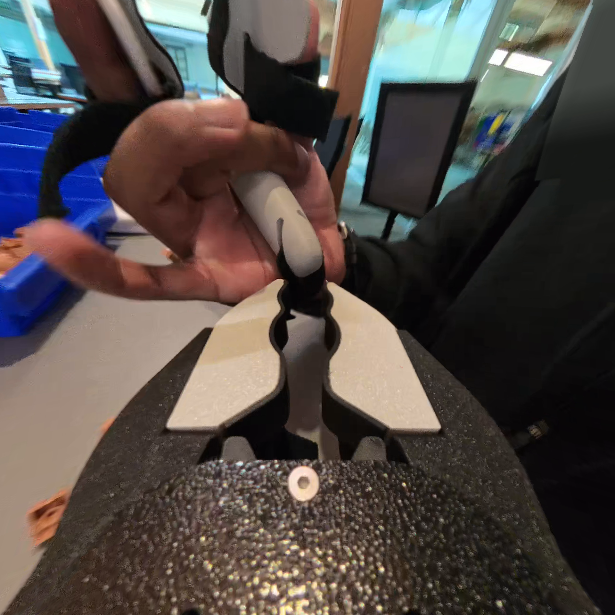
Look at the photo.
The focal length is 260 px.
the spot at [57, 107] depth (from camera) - 221.7 cm
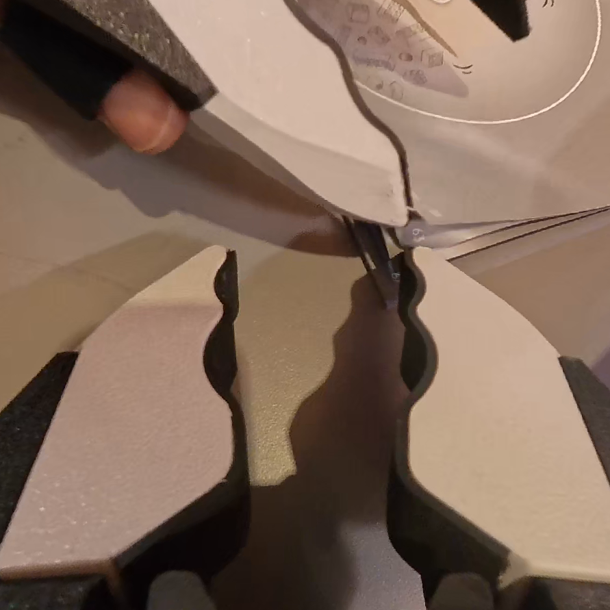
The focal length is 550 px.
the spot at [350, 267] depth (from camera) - 16.0 cm
